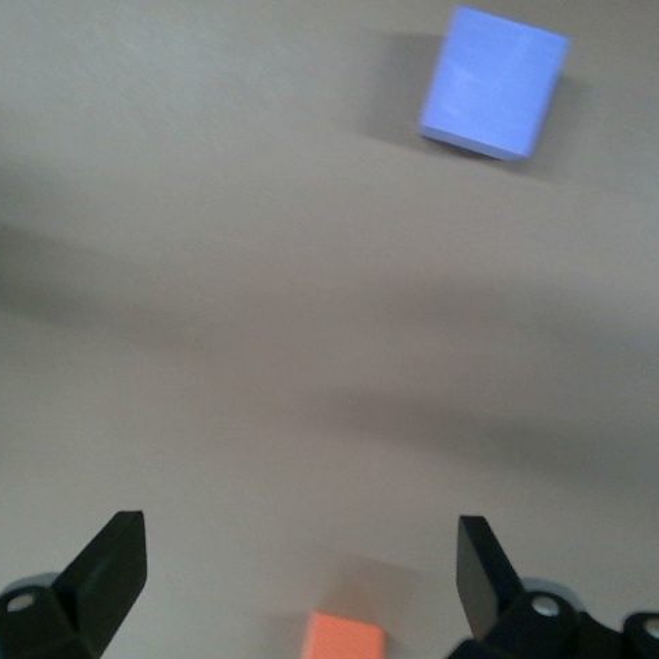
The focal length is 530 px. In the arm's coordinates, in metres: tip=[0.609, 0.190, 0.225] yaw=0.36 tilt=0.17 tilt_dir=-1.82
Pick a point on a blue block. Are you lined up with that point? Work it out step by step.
Blue block: pixel (497, 69)
Going straight down, the gripper lands at: (354, 334)
Offset right in the picture ≈ 0.080 m
Offset up in the picture ≈ 0.162 m
Picture right, in the arm's axes = (cos(yaw), sin(yaw)) = (cos(0.36), sin(0.36)) = (0.936, 0.352)
Picture up, in the arm's axes = (-sin(yaw), cos(yaw)) = (-0.352, 0.936)
Move = offset right * picture right + offset up * picture up = 0.080 * (0.936, 0.352) + 0.162 * (-0.352, 0.936) = (0.018, 0.180) m
Goal = tip + move = (0.609, 0.190) + (0.018, 0.180) = (0.627, 0.370) m
Length of the move = sqrt(0.018^2 + 0.180^2) = 0.181 m
Lined up (within 0.02 m)? 0.181 >= 0.02, so no
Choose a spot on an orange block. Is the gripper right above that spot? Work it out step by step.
Orange block: pixel (335, 637)
Going straight down, the gripper lands at: (354, 334)
Offset right in the picture ≈ -0.014 m
Offset up in the picture ≈ -0.256 m
Picture right, in the arm's axes = (cos(yaw), sin(yaw)) = (cos(0.36), sin(0.36)) = (0.936, 0.352)
Picture up, in the arm's axes = (-sin(yaw), cos(yaw)) = (-0.352, 0.936)
Move = offset right * picture right + offset up * picture up = -0.014 * (0.936, 0.352) + (-0.256) * (-0.352, 0.936) = (0.077, -0.245) m
Goal = tip + move = (0.609, 0.190) + (0.077, -0.245) = (0.686, -0.055) m
Length of the move = sqrt(0.077^2 + (-0.245)^2) = 0.257 m
Lined up (within 0.02 m)? 0.257 >= 0.02, so no
